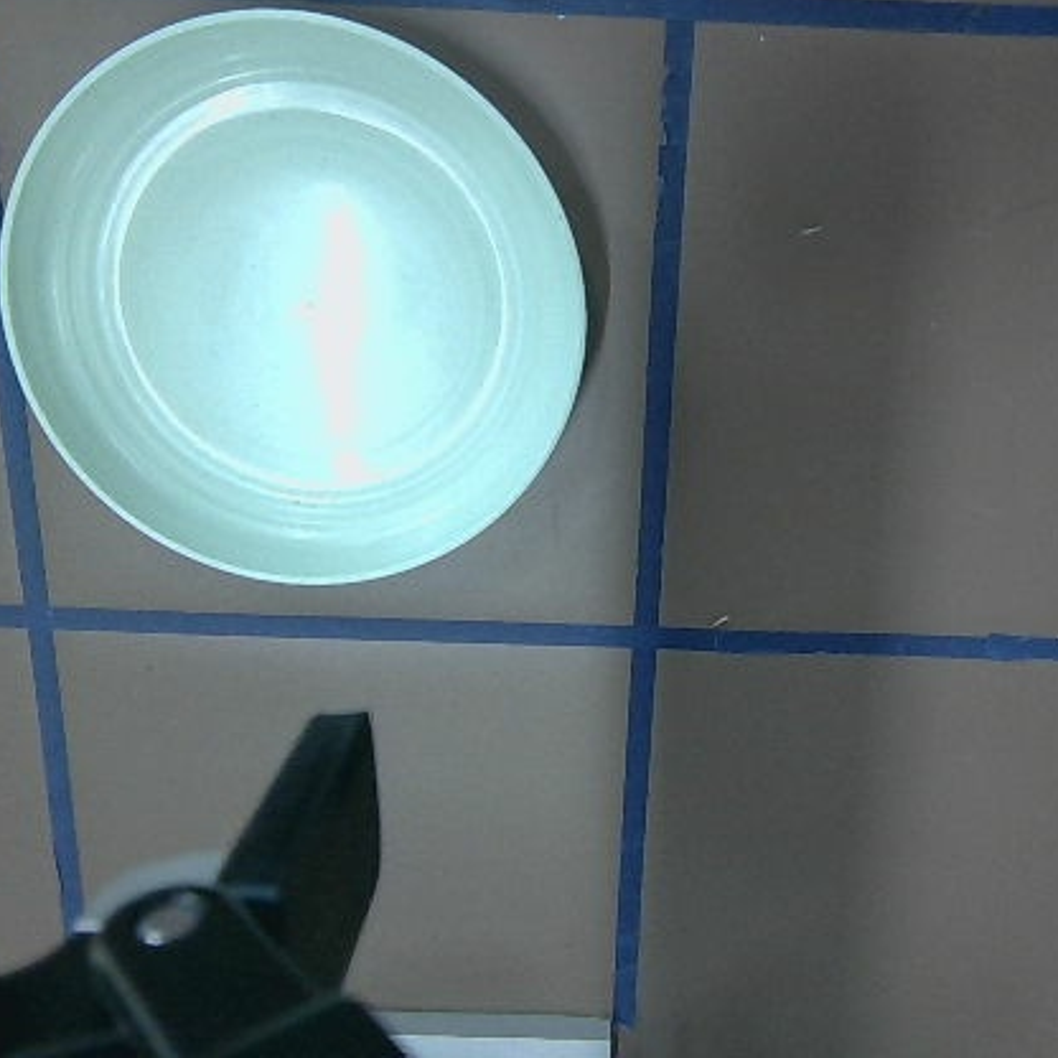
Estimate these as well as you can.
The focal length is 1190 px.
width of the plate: 8 inches
